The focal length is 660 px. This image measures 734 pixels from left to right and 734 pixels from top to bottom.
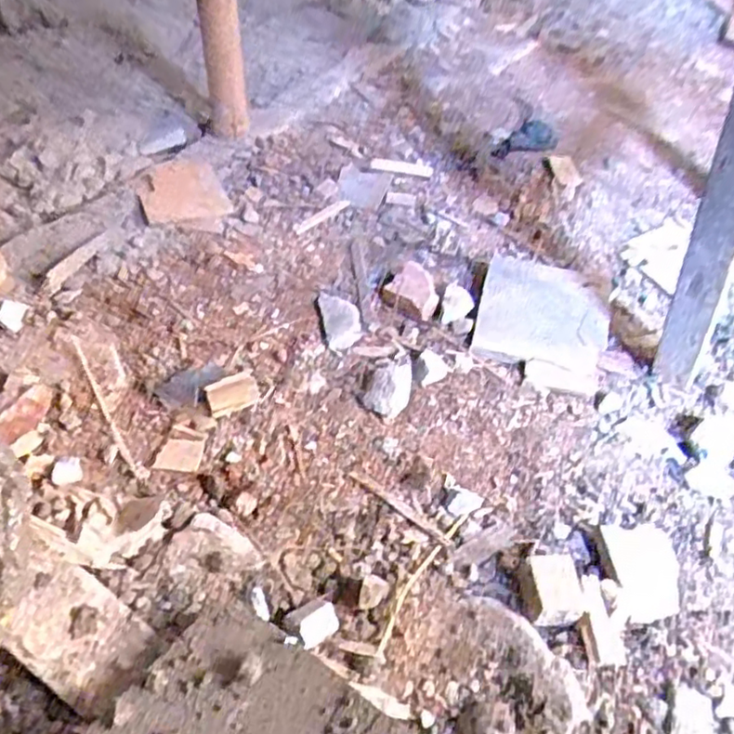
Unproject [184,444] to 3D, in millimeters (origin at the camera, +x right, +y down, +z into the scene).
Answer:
(-205, 87, 740)

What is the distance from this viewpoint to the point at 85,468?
724mm

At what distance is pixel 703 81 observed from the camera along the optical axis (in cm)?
135.2

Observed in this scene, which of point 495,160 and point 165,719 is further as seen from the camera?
point 495,160

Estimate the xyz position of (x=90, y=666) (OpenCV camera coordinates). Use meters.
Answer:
(-0.239, 0.259, 0.570)

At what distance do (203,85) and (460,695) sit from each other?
1.184 meters

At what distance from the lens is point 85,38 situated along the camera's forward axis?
57.90 inches

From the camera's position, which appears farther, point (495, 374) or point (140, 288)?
point (140, 288)

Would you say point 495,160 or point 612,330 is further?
point 495,160

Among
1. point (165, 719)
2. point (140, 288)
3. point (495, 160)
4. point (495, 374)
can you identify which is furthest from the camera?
point (495, 160)

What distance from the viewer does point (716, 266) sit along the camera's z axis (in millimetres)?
720

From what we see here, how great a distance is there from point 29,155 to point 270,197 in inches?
15.73

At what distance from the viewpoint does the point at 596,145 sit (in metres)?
1.157

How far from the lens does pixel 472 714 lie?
1.876ft

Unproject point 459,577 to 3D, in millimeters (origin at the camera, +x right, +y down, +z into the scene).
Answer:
(92, 209, 653)

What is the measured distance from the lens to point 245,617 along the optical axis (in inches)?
22.68

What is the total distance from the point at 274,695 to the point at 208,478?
25.4 cm

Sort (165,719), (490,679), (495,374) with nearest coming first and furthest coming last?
1. (165,719)
2. (490,679)
3. (495,374)

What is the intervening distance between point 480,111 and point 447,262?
0.505 metres

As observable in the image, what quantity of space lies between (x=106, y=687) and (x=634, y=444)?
1.985 ft

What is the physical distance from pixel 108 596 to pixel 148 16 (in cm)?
137.5

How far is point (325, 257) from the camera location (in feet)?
3.245

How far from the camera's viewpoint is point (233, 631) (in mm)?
568
